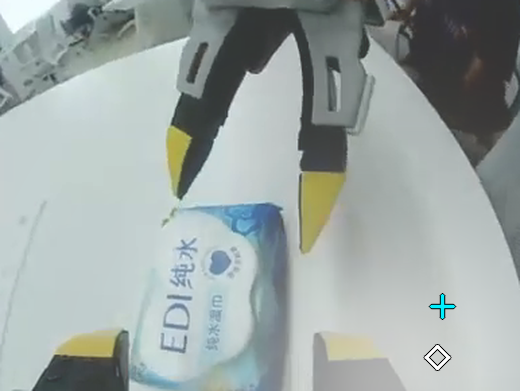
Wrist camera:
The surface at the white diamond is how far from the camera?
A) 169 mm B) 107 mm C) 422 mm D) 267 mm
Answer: A
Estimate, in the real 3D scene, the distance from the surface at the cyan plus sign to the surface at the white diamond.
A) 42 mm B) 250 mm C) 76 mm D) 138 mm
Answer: A
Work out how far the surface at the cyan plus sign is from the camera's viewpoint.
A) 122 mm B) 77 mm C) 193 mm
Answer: C
